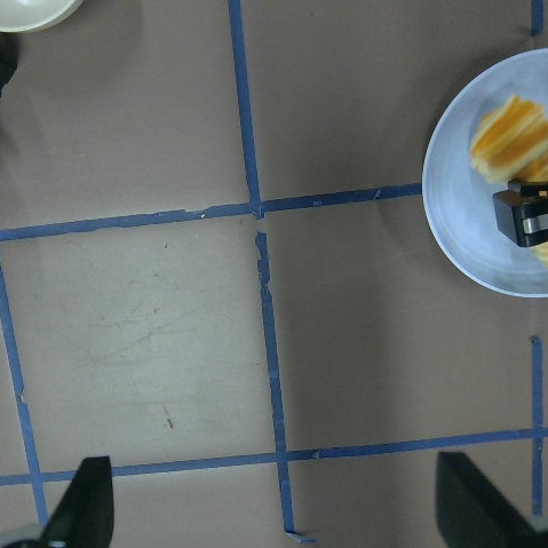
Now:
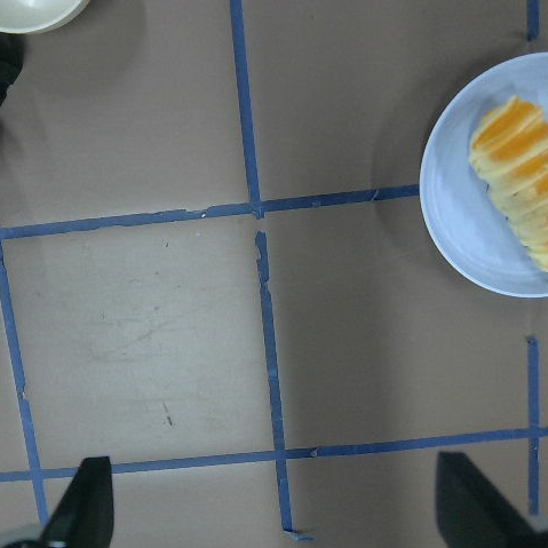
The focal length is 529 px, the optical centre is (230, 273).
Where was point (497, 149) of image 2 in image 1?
[500, 147]
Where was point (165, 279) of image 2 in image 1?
[164, 281]
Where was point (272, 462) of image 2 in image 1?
[274, 464]
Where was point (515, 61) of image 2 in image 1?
[519, 57]
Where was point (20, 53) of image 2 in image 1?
[14, 52]
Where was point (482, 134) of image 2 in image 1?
[485, 132]
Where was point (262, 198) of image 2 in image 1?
[262, 198]
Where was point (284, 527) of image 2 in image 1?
[286, 529]
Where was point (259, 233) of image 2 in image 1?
[259, 234]
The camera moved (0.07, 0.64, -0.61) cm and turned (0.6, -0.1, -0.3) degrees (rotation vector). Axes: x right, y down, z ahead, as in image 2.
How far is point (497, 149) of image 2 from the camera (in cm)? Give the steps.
In image 1: (500, 147)
Lens distortion: small
Corrected for the turn = (500, 147) rotated by (-0.6, 0.1, 0.3) degrees = (501, 154)
Disparity in y = 154 − 149 = 5 px, too small to triangulate
Depth ≈ 41.9 cm
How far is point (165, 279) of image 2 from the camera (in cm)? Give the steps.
In image 1: (164, 281)
Lens distortion: small
Corrected for the turn = (164, 281) rotated by (-0.6, 0.1, 0.3) degrees = (165, 286)
Disparity in y = 286 − 279 = 7 px, too small to triangulate
Depth ≈ 49.0 cm
